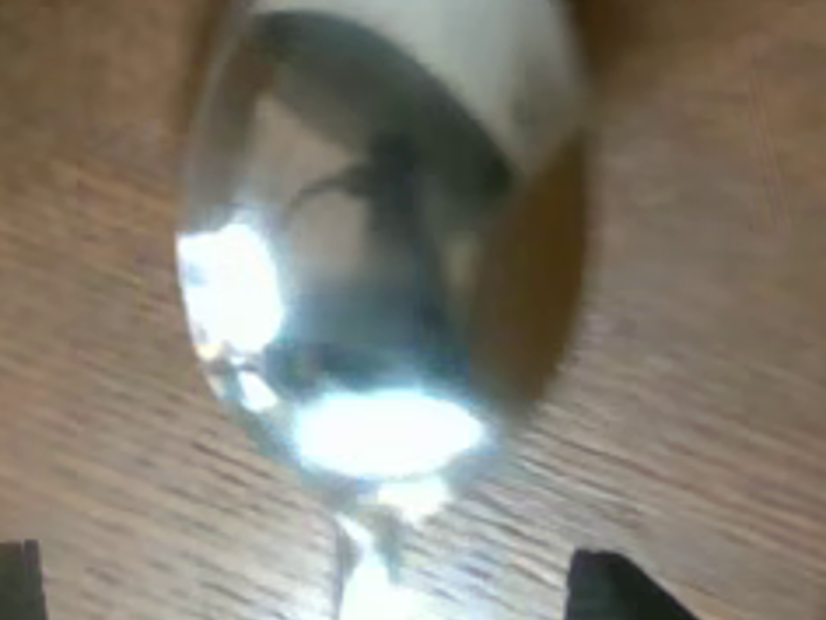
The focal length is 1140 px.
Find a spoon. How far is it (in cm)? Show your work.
Location: (383, 225)
Endpoints: (195, 333), (566, 342)
Span in the image = sqrt((566 - 195)^2 + (342 - 333)^2) = 371 px
Real span ≈ 3.8 cm
Depth = focal length * real span / span in the image = 1140 * 3.8 / 371 = 11.7 cm
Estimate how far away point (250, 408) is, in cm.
11.6
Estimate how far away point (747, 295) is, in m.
0.127
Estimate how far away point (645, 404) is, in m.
0.131
